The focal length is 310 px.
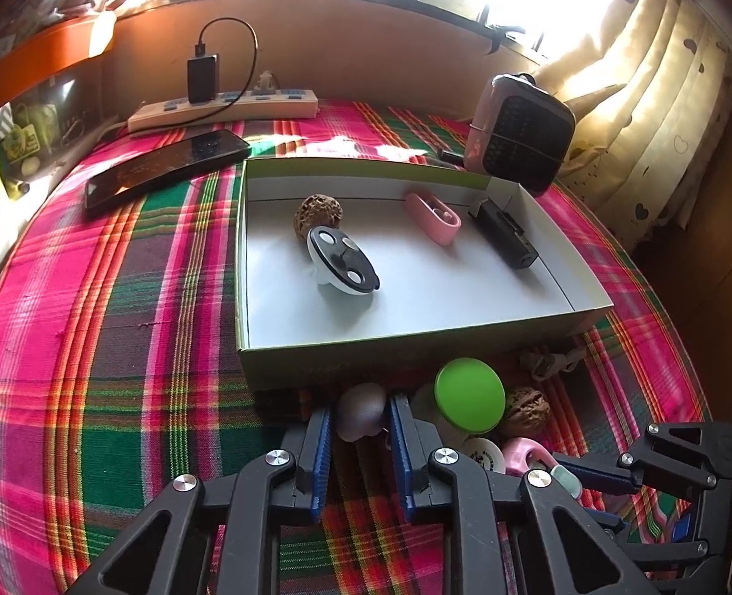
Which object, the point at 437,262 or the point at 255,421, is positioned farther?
the point at 437,262

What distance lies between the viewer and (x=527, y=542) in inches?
1.90

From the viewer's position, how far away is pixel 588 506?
4.33 inches

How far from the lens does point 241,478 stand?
65 millimetres

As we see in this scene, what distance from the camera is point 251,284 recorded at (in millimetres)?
157

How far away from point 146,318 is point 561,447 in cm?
24.1

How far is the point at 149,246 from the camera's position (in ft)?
0.537

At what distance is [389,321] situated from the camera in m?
0.162

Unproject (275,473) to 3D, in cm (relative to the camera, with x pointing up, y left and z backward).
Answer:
(-4.6, 2.4, -6.9)

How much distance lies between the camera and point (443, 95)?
477 millimetres

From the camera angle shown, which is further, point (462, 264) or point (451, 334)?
point (462, 264)

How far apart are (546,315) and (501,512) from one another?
0.358ft

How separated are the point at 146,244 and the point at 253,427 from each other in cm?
14.3

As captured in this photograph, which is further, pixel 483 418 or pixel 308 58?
pixel 308 58

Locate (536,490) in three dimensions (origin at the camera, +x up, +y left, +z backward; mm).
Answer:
(-48, -44, -58)

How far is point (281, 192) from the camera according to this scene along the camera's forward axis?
0.673 ft

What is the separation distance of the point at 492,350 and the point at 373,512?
0.103m
